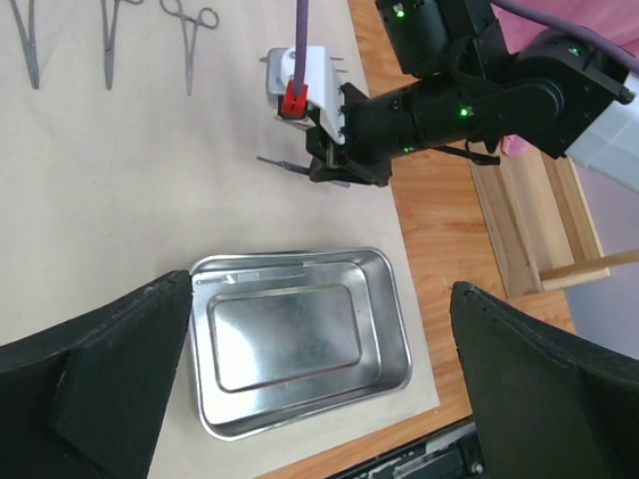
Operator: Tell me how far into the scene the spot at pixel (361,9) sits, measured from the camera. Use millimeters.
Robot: 678 millimeters.
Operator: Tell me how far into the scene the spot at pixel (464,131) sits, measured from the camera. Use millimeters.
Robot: 332 millimeters.
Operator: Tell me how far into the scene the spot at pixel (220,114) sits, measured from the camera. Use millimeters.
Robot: 494 millimeters.
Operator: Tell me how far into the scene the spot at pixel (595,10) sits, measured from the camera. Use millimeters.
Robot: 677 millimeters.
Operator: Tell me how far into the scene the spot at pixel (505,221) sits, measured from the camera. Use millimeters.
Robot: 679 millimeters.
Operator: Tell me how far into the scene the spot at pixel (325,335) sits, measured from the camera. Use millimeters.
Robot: 492 millimeters.
